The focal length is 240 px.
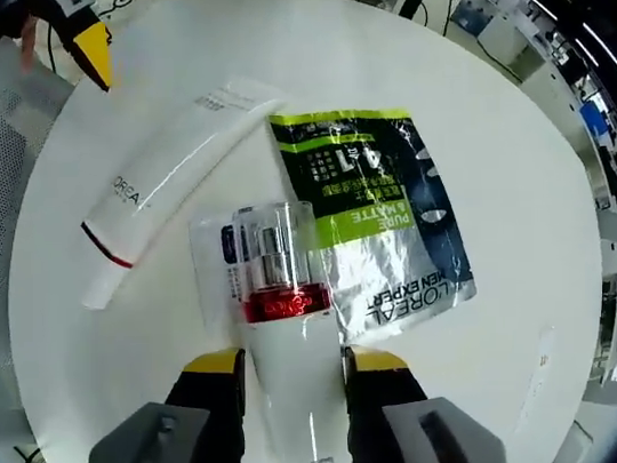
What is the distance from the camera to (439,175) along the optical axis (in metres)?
0.168

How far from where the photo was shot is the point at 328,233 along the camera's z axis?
0.464ft

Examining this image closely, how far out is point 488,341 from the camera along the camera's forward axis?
0.148 meters

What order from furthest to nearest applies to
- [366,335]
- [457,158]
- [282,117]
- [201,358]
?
[457,158] > [282,117] > [366,335] > [201,358]

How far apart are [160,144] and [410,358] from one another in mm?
209

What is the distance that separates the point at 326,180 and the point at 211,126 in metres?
0.080

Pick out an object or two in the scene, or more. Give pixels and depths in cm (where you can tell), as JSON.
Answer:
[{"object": "green sachet", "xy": [374, 215], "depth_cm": 14.8}, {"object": "clear-capped bottle", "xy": [277, 301]}, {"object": "white tube", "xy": [168, 181], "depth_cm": 11.6}]

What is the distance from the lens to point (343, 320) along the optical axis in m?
0.133

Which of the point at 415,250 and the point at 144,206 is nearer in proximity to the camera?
the point at 144,206

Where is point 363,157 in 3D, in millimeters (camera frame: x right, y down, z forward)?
(38, -51, 158)

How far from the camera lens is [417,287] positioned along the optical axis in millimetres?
142

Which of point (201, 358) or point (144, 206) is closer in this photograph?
point (201, 358)

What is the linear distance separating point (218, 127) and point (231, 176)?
0.033 m

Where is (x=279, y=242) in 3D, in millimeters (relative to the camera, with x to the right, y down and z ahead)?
(-13, 5, 111)

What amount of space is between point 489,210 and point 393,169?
110 mm

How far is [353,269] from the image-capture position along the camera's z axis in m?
0.139

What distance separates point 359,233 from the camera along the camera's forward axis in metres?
0.144

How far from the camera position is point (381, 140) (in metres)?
0.165
